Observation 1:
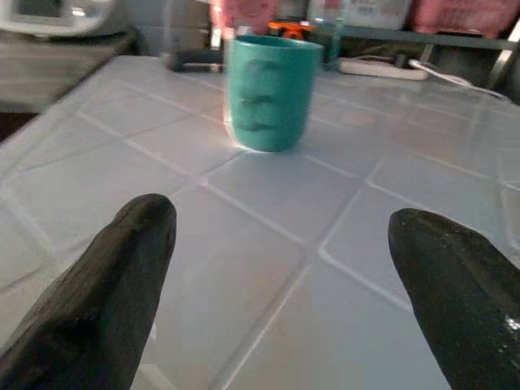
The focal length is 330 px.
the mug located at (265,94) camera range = 10 inches
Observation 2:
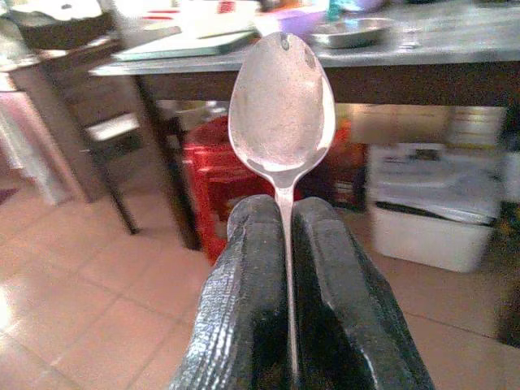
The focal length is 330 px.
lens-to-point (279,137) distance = 5 inches
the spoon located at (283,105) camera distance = 5 inches
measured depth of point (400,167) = 41 inches
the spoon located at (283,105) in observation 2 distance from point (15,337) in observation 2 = 53 inches
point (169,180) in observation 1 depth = 10 inches
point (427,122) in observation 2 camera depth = 42 inches
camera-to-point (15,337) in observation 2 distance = 42 inches
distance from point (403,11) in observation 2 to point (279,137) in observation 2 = 36 inches
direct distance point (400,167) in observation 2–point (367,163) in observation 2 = 8 inches
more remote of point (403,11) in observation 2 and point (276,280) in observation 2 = point (403,11) in observation 2
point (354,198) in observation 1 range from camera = 10 inches
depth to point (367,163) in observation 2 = 48 inches
